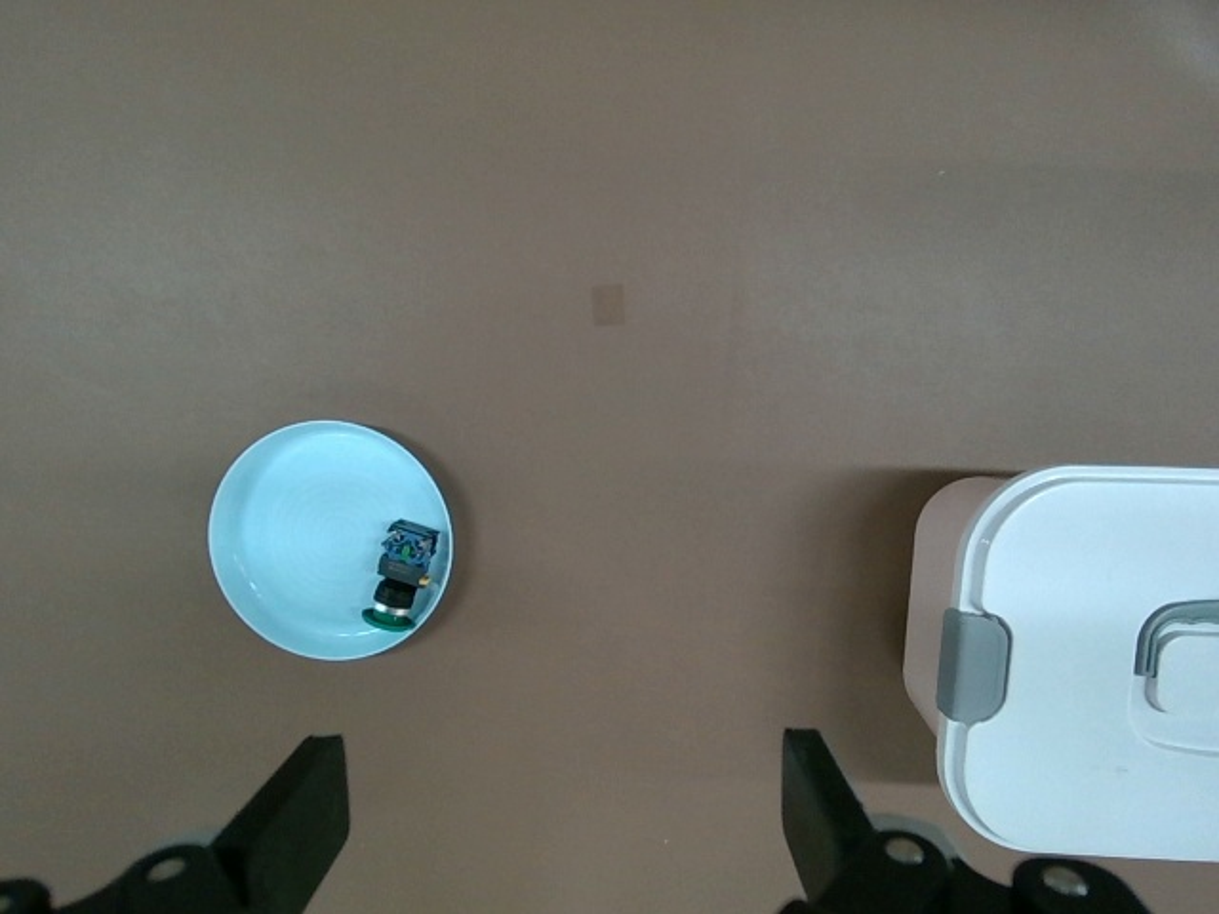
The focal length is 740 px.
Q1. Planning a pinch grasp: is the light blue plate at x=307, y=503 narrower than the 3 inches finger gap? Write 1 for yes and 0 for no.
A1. 0

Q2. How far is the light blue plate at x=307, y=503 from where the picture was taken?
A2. 22.5 inches.

